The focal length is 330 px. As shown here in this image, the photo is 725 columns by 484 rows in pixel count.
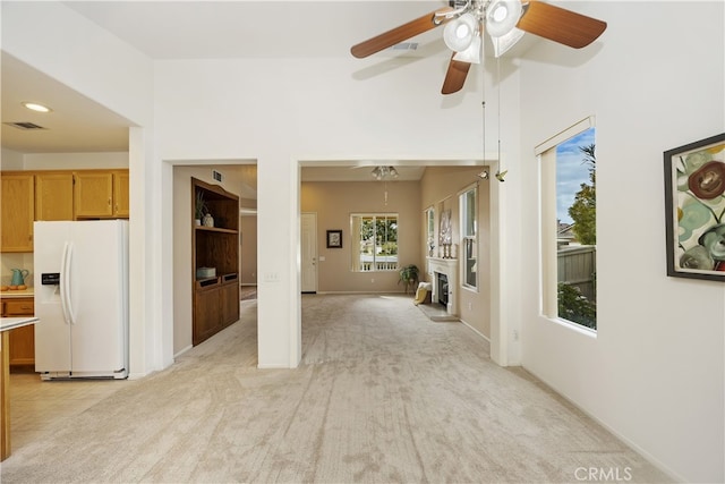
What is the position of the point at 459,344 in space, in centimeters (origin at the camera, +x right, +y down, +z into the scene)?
(126, 133, 427)

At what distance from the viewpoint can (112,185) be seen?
3760 millimetres

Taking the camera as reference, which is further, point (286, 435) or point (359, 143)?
point (359, 143)

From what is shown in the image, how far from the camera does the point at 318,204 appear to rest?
9258 millimetres

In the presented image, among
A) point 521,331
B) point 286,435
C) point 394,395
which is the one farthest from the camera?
point 521,331

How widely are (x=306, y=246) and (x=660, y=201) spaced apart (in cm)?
809

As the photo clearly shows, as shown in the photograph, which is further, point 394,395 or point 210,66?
point 210,66

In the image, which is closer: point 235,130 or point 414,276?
point 235,130

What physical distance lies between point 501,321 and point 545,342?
20.3 inches

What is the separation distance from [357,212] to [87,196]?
625 centimetres

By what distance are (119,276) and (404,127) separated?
326 cm

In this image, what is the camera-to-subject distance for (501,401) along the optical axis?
268cm

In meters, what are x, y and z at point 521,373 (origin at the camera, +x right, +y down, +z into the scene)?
(1.59, 1.31, 3.27)

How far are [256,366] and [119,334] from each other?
53.7 inches

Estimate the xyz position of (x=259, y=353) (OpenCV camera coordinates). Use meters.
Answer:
(-1.09, 1.18, 3.49)

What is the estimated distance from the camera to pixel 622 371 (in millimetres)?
2129

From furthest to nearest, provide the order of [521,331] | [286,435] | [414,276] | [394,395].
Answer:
[414,276] → [521,331] → [394,395] → [286,435]

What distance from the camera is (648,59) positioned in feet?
6.25

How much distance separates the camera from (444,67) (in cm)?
346

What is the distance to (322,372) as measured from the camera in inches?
132

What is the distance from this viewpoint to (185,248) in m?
4.12

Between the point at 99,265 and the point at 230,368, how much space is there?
1643 millimetres

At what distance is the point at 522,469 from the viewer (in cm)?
188
